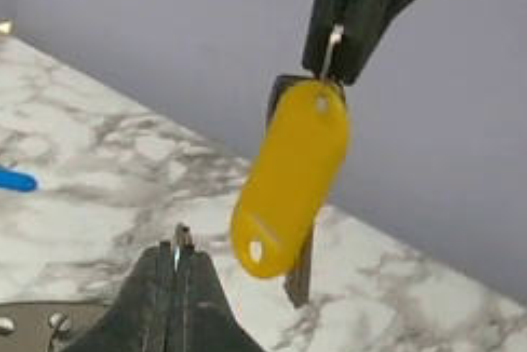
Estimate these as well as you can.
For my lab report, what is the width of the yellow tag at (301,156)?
17 millimeters.
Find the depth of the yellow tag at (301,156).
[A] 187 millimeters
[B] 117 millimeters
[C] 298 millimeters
[A] 187 millimeters
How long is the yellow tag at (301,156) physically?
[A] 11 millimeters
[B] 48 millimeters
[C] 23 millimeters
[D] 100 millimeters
[B] 48 millimeters
